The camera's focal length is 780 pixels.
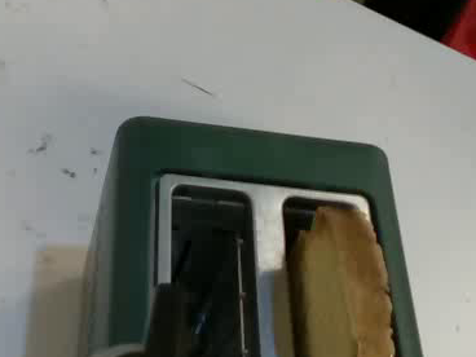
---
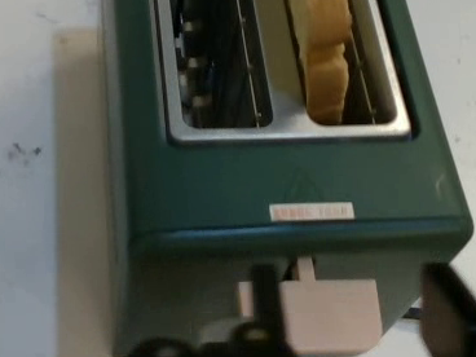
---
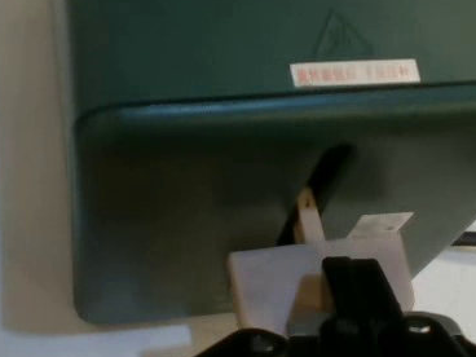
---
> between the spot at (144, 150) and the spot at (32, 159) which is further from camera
the spot at (32, 159)
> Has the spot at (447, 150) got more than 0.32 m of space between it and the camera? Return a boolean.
false
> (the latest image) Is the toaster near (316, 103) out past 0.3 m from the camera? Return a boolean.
false
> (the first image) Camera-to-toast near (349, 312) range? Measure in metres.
around 0.252 m
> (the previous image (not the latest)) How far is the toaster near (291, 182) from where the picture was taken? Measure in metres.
around 0.280 m
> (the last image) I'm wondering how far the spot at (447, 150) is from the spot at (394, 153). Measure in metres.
around 0.014 m
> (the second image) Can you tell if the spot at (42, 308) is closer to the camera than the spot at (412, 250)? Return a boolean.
false
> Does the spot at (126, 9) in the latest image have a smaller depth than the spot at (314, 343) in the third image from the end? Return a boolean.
true
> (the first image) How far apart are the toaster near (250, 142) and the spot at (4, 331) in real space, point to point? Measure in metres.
around 0.194 m
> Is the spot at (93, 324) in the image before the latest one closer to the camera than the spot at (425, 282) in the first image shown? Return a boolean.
true
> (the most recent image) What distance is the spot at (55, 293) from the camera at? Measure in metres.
around 0.311 m
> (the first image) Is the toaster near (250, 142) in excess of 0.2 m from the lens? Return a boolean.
true
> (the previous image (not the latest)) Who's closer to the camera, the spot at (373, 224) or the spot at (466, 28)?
the spot at (373, 224)
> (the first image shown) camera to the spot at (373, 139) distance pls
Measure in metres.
around 0.585 m
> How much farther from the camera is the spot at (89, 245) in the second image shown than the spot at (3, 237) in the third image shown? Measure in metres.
0.113 m
